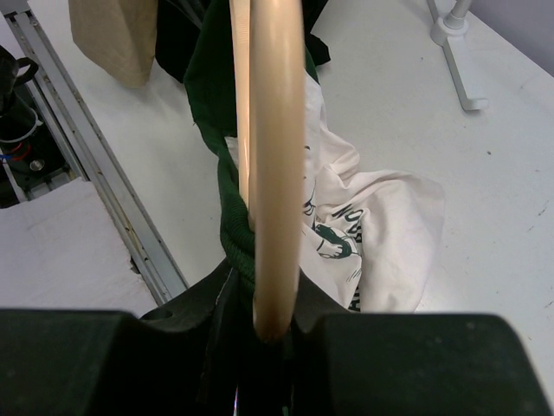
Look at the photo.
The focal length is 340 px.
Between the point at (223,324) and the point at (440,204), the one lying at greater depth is the point at (440,204).
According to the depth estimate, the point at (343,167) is 451 mm from the camera.
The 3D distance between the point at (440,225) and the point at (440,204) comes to 33 mm.
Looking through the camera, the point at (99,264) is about 434 mm away.
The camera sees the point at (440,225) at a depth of 468 mm.
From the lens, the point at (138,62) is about 464 mm away.
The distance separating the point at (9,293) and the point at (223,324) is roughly 479 mm.
